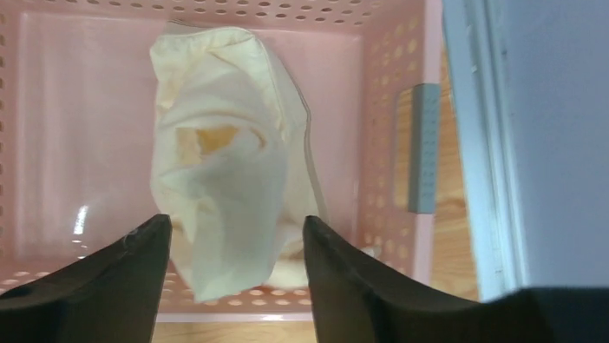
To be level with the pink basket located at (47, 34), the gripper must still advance 0.177 meters.
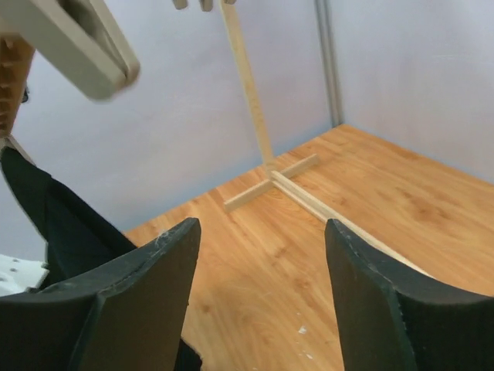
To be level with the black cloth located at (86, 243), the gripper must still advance 0.055 meters.
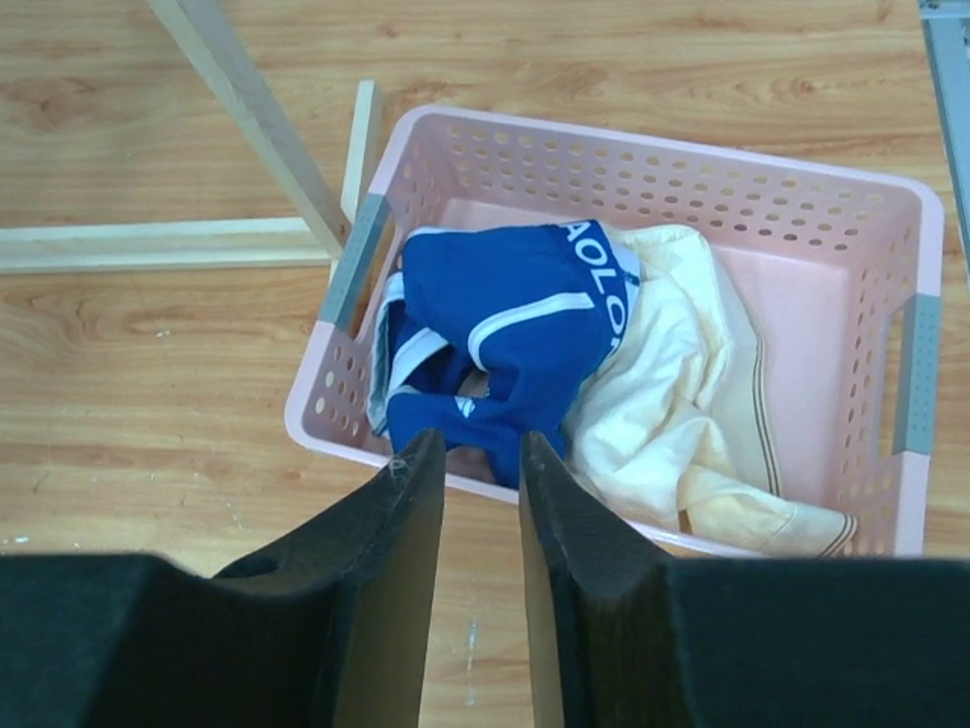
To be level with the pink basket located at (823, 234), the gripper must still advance 0.221 meters.
